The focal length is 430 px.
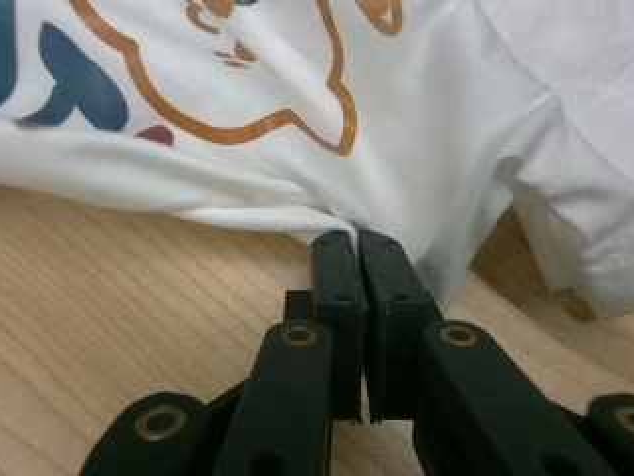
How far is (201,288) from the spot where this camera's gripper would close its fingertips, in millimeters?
40

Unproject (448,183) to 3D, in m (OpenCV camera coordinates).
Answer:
(0.031, -0.013, 0.101)

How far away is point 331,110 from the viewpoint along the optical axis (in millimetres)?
113

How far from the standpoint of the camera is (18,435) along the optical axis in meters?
0.102

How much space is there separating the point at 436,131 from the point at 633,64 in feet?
0.254

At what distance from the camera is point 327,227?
3.92 inches

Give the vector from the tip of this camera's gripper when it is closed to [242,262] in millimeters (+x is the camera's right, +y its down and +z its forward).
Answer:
(-28, 0, 5)

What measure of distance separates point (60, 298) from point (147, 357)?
0.092ft

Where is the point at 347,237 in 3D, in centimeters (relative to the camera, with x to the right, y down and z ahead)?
(0.7, 0.0, 9.9)

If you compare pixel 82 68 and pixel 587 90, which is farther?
pixel 587 90

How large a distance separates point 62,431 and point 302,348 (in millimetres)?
75

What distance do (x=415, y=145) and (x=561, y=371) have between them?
0.239 ft

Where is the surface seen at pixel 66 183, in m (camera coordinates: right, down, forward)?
(-0.058, -0.013, 0.098)

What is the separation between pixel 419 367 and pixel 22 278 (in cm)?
10.2

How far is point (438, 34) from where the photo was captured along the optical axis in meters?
0.112

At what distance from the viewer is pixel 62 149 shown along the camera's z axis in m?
0.094

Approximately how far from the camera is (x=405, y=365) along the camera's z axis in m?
0.076

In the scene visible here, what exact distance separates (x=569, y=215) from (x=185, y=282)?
9.3 centimetres

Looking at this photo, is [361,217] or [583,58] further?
[583,58]

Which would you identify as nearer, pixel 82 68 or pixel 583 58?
pixel 82 68

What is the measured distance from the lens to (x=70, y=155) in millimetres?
94

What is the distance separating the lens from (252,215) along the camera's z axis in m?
0.099

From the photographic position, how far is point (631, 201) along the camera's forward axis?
0.284 feet

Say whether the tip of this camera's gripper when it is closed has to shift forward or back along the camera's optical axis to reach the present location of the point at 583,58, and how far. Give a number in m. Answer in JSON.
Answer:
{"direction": "forward", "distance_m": 0.019}

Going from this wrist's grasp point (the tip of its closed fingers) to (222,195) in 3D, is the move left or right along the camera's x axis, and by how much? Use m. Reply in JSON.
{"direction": "left", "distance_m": 0.030}
